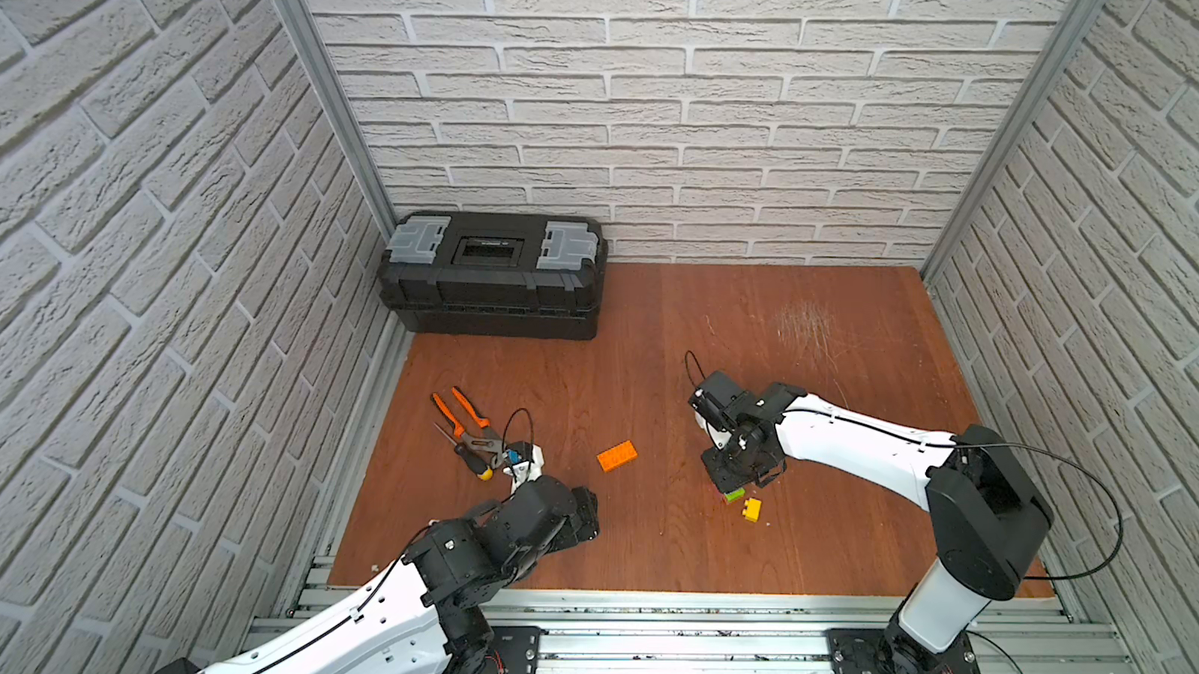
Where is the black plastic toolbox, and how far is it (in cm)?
(497, 274), 98.4 cm
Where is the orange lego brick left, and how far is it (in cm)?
(624, 452), 94.3 cm
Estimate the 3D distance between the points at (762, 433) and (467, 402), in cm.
58.8
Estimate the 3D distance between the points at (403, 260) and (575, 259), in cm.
31.8
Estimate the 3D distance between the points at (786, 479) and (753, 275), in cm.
48.7
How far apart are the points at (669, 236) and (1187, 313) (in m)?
0.832
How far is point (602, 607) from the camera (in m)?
0.823
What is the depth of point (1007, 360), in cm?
100.9
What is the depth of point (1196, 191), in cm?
65.7
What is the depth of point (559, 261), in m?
1.001
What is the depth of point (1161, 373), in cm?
70.4
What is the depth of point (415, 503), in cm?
89.6
